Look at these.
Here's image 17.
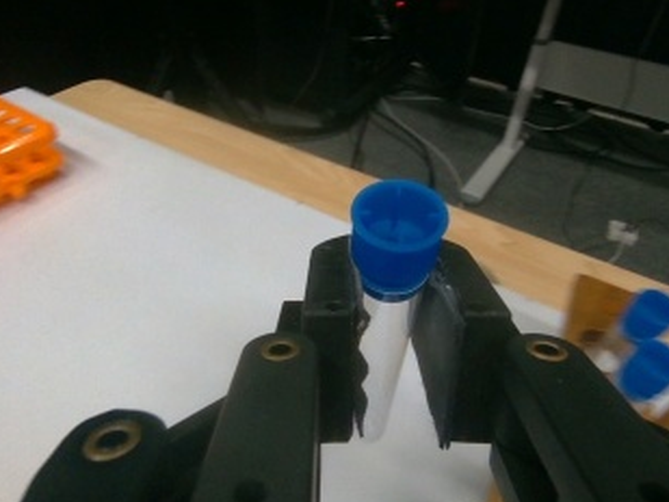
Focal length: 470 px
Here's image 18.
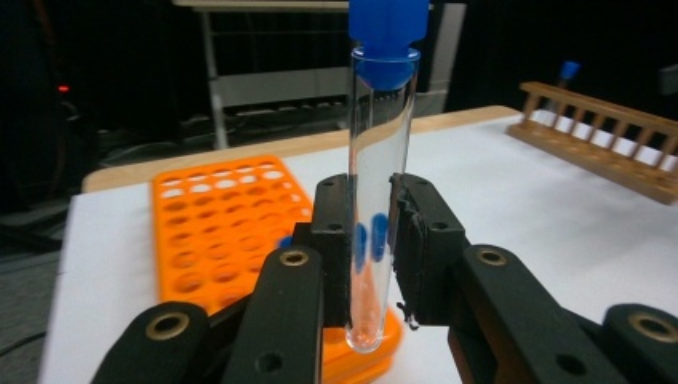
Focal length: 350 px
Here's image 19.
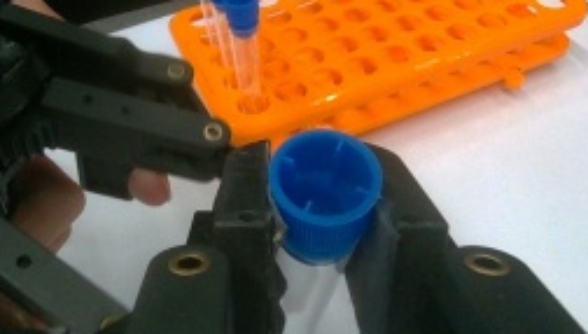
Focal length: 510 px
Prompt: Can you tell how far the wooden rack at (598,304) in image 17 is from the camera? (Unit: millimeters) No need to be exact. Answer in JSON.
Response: {"value_mm": 221}

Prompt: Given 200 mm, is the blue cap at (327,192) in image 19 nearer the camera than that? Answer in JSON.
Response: {"value": true}

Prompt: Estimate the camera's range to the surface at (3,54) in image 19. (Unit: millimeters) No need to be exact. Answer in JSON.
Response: {"value_mm": 133}

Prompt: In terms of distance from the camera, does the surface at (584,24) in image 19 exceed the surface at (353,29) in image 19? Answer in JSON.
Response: {"value": true}

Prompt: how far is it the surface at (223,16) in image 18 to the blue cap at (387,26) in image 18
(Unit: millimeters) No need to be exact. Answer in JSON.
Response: {"value_mm": 1892}

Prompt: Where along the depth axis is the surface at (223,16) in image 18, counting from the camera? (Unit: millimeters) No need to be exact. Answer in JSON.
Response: {"value_mm": 1663}

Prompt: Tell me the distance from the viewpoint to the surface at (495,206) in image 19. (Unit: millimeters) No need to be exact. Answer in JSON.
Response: {"value_mm": 287}

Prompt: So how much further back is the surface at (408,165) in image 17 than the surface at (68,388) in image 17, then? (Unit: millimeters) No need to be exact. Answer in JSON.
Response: {"value_mm": 1339}

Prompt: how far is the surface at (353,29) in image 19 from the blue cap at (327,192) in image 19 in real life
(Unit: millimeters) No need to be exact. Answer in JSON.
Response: {"value_mm": 229}

